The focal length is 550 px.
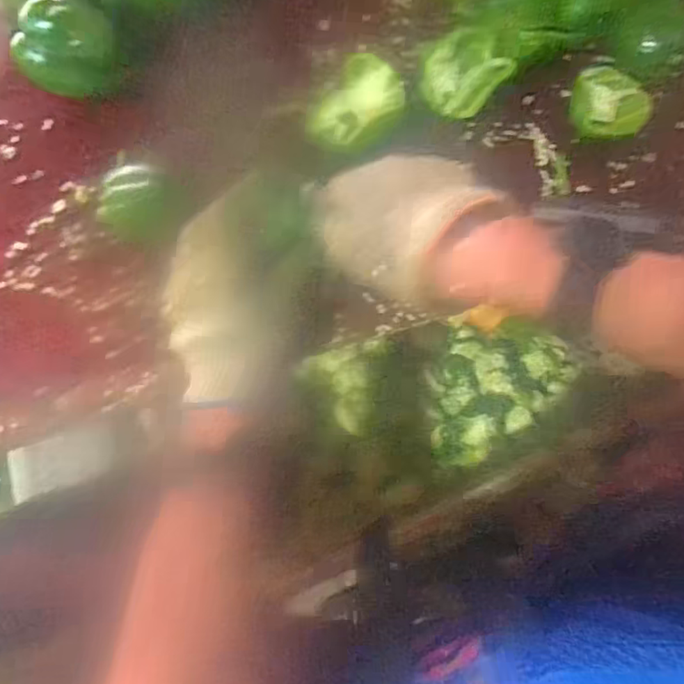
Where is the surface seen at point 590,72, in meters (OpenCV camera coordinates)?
(0.213, -0.230, 0.486)

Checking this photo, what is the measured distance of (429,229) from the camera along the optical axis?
0.292 metres

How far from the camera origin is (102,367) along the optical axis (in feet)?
1.446

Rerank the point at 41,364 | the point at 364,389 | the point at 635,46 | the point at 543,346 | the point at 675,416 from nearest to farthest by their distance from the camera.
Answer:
the point at 675,416 < the point at 41,364 < the point at 635,46 < the point at 364,389 < the point at 543,346

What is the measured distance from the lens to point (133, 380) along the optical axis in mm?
440

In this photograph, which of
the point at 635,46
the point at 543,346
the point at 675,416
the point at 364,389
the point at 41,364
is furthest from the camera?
the point at 543,346

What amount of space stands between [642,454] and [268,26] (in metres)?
0.465

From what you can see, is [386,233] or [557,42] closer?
[386,233]

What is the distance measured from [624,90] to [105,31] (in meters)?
0.433

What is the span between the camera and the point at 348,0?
51.5 centimetres

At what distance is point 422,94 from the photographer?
0.492 metres

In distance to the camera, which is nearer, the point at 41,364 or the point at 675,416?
the point at 675,416

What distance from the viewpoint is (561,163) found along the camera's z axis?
1.608 ft

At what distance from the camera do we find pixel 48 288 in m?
0.449

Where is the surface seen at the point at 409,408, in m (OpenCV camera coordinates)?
(0.081, 0.080, 0.655)

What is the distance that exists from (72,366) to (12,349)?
0.049 meters

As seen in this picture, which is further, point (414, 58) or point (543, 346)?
point (543, 346)

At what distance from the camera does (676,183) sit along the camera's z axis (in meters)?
0.503

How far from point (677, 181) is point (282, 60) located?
14.39 inches

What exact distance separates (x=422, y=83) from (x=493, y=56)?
0.061 metres

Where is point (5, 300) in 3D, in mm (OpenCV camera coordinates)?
(-268, -32, 442)

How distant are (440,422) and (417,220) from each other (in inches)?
14.71

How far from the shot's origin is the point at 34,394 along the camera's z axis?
1.426 feet
